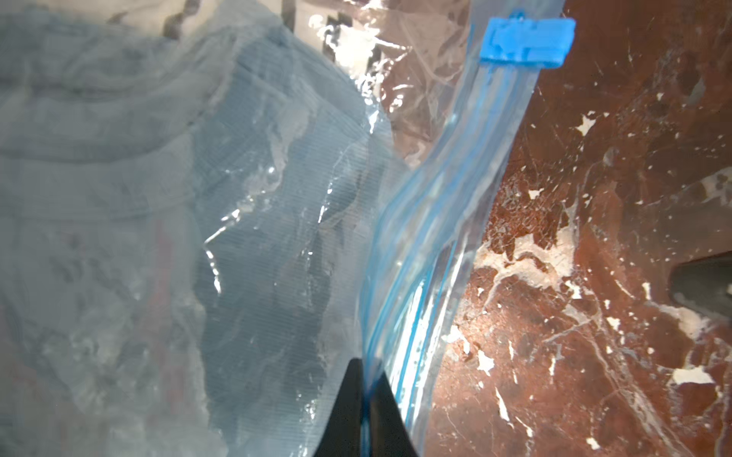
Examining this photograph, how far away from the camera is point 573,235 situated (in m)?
0.15

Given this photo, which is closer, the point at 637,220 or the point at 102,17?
the point at 102,17

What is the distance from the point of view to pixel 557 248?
14.8cm

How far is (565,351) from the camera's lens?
0.15 m

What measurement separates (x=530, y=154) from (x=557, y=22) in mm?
65

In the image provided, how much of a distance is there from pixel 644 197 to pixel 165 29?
0.27 m

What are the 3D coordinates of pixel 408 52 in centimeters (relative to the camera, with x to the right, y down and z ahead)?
(2.3, -8.3, 13.1)

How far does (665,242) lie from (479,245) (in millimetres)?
118

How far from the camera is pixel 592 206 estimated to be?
15.1cm

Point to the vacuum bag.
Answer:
(277, 237)

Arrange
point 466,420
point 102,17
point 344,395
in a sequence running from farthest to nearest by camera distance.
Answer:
point 466,420
point 102,17
point 344,395

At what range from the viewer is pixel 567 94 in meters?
0.15

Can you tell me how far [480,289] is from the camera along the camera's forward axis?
0.472 ft

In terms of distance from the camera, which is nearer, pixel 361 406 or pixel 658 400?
pixel 361 406

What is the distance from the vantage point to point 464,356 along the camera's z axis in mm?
143

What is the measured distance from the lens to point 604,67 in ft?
0.50

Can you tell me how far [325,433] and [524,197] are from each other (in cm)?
14.6

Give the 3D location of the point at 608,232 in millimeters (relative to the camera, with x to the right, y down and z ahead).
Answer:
(145, 3, 151)
